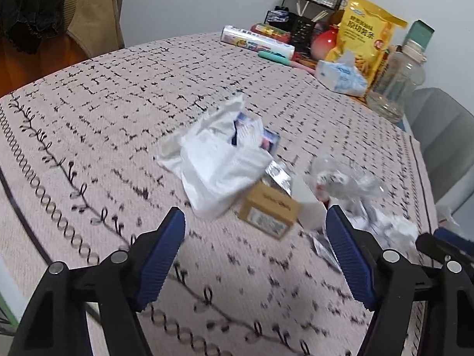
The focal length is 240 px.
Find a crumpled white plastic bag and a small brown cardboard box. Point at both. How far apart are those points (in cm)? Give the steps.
Crumpled white plastic bag: at (216, 167), depth ≈ 18.7 cm
Small brown cardboard box: at (269, 210), depth ≈ 19.3 cm
Gap across the image ≈ 5.6 cm
Depth gap = 19.3 − 18.7 = 0.6 cm
Straight-line distance = √(gap across the image² + depth gap²) = √(5.6² + 0.6²) = 5.6 cm
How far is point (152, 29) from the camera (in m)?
1.35
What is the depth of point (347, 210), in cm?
20.6
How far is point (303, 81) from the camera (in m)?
0.55
